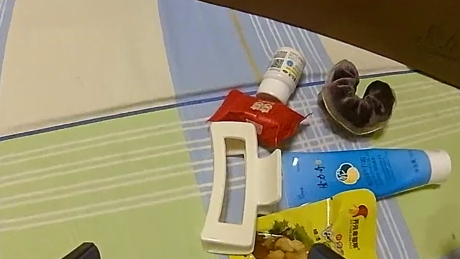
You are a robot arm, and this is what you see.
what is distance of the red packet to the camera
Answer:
25.2 cm
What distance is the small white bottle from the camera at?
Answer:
27.5 cm
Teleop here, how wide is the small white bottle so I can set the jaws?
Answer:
2.6 cm
